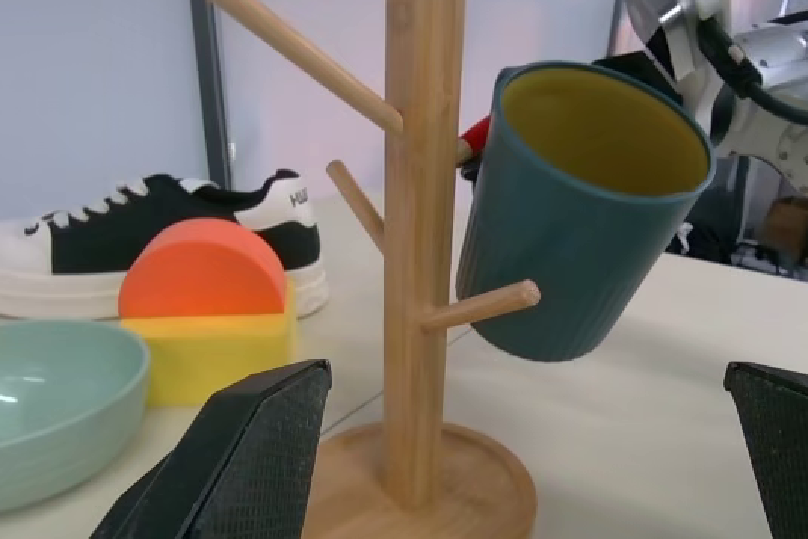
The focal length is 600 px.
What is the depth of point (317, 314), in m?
0.509
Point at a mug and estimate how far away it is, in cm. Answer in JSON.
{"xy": [559, 215], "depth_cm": 21.1}
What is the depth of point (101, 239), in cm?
46.3
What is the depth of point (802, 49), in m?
0.314
